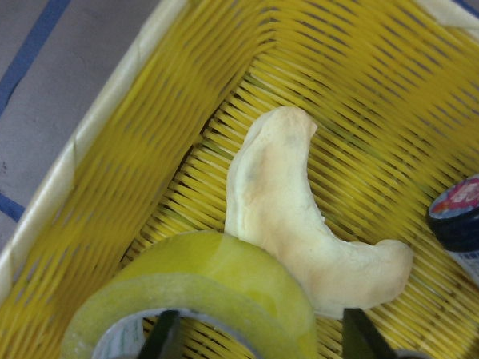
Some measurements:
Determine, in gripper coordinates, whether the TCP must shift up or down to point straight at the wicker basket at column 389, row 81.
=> The gripper should go up.
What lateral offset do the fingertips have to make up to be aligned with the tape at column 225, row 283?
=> Looks like 15 millimetres left.
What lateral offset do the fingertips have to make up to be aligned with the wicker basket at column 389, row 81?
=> Looks like 70 millimetres right.
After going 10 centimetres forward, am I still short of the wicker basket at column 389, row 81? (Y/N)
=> N
